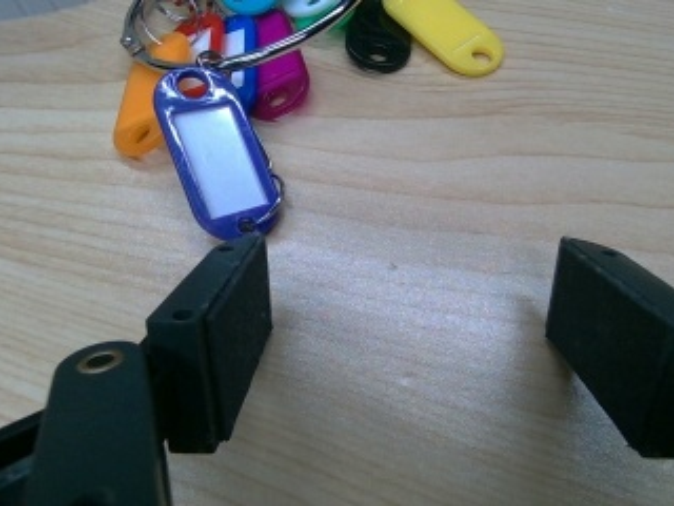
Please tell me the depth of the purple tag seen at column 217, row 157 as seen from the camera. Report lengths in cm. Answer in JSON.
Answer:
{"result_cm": 11.6}
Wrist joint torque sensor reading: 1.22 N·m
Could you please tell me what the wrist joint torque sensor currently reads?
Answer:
1.22 N·m
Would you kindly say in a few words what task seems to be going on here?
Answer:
Picking up key tags
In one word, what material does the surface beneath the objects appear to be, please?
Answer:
Wood
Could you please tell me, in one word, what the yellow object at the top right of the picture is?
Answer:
Tag
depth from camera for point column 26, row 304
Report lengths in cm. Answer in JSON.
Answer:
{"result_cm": 11.6}
